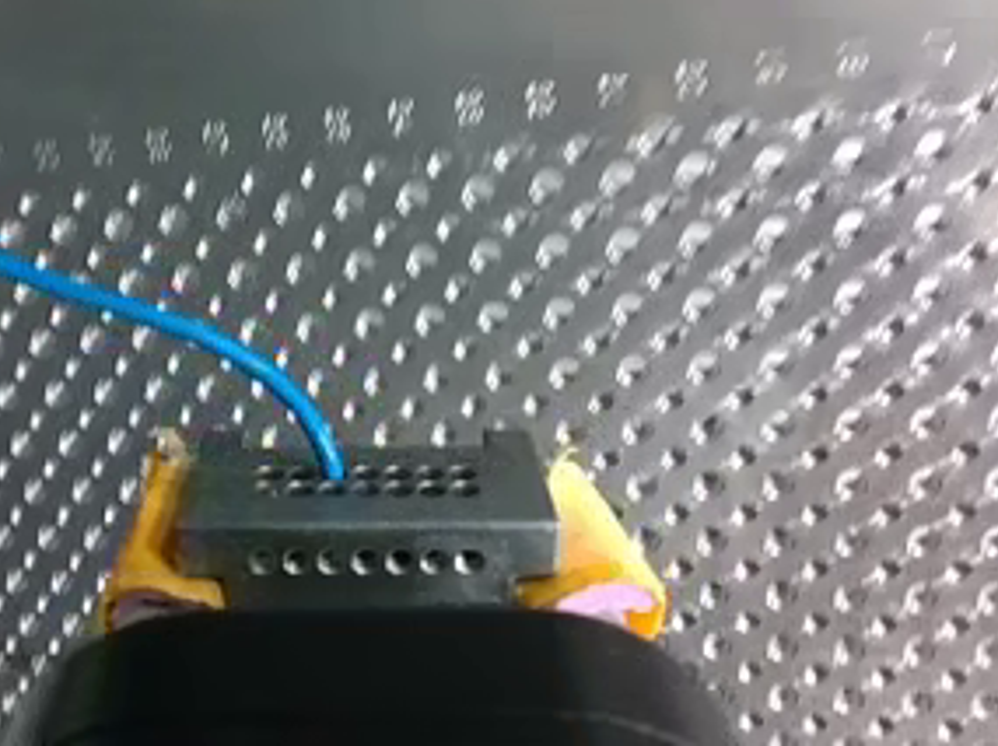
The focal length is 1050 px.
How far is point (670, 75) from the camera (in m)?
0.286
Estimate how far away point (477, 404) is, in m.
0.339
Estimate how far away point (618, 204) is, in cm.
30.3
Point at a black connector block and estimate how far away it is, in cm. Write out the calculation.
Location: (372, 513)
Edges: (176, 523), (554, 518)
Span in pixels = sqrt((554 - 176)^2 + (523 - 518)^2) = 378 px
Actual span ≈ 4.0 cm
Depth = focal length * actual span / span in pixels = 1050 * 4.0 / 378 = 11.1 cm
